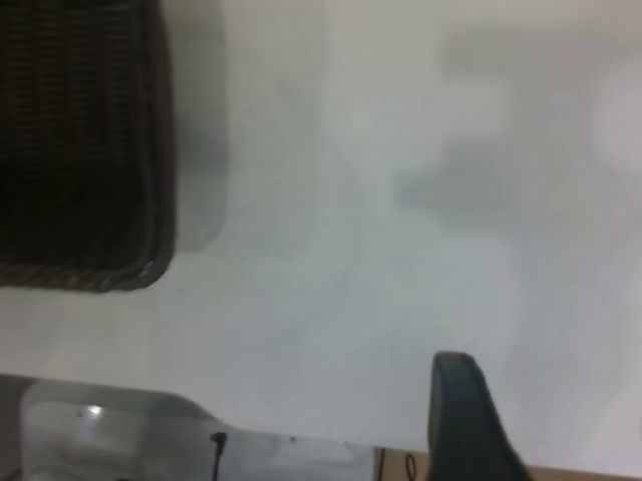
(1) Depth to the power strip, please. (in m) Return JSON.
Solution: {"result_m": null}
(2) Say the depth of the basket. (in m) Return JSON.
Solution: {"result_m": 0.414}
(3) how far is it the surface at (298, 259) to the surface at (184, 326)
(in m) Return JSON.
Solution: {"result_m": 0.103}
